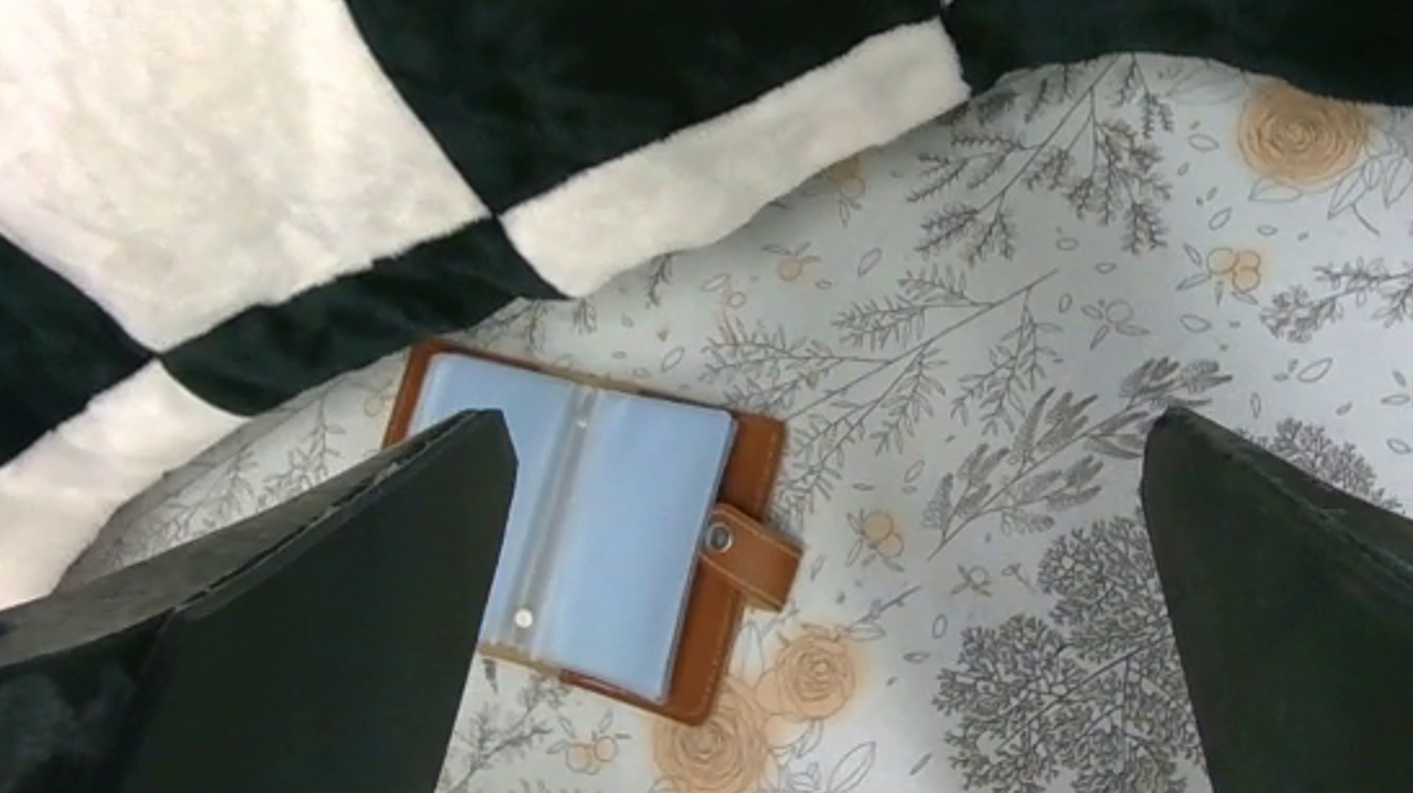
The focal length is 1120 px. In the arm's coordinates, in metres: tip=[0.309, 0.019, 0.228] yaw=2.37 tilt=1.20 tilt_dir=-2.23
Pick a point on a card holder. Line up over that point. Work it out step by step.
Card holder: at (629, 546)
Going straight down, the gripper lands at: (1034, 562)
Gap right in the picture ≈ -0.134 m
Gap up in the picture ≈ 0.008 m
Picture right, in the arm's axes = (cos(yaw), sin(yaw)) = (cos(2.37), sin(2.37)) = (-0.717, 0.697)
Picture up, in the arm's axes = (-sin(yaw), cos(yaw)) = (-0.697, -0.717)
Move = gap right × picture right + gap up × picture up = -0.134 × (-0.717, 0.697) + 0.008 × (-0.697, -0.717) = (0.091, -0.099) m
Target = tip + move = (0.309, 0.019) + (0.091, -0.099) = (0.400, -0.080) m
Length of the move = √(0.091² + (-0.099)²) = 0.134 m
Lined up before moving (within 0.02 m)? 0.134 ≥ 0.02, so no
